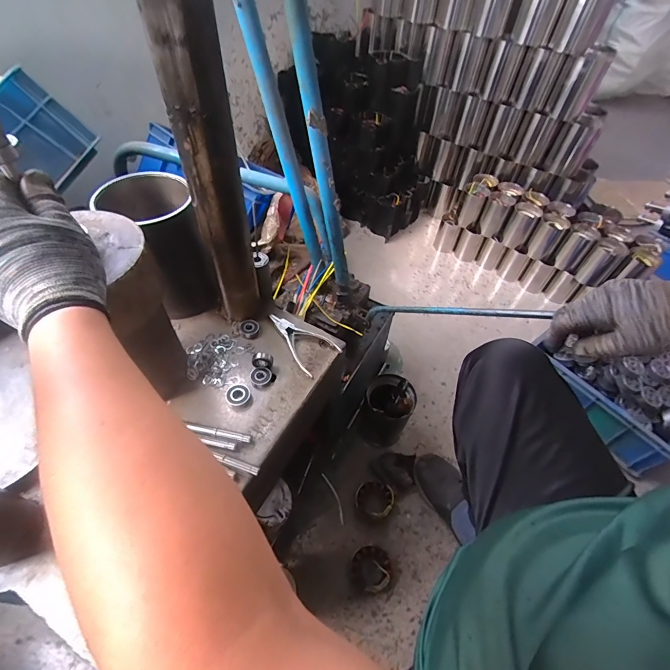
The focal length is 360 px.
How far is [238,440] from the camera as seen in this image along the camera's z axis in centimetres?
45.8

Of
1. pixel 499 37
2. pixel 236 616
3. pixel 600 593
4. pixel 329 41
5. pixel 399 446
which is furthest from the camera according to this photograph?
pixel 329 41

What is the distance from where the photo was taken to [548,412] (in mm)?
477

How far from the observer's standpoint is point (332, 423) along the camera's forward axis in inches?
36.23

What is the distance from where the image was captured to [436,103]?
132.9cm

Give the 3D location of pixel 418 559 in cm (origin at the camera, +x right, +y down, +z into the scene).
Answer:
(18.0, 48.7, 77.3)

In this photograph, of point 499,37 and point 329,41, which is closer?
point 499,37

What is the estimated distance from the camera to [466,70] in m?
1.229

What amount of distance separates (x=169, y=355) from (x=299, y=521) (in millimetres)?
498

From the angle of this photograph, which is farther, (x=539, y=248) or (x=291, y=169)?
(x=539, y=248)

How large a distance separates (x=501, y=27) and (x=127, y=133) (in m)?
1.154

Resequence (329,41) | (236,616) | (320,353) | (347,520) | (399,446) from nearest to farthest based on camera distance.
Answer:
(236,616), (320,353), (347,520), (399,446), (329,41)

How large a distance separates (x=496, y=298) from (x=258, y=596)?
4.194ft

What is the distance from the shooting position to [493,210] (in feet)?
4.006

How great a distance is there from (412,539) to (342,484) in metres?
0.193

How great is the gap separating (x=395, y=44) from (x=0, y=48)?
3.873 feet

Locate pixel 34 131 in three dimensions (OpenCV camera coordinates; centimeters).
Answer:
(-41.7, -28.3, 49.4)

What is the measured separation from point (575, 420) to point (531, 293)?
3.129 ft

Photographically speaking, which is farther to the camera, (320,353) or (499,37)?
(499,37)

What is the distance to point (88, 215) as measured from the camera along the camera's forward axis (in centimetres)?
39.9

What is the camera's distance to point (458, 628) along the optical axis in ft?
1.077

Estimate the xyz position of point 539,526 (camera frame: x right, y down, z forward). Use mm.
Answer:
(215, 201, 374)

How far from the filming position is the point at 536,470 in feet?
1.530
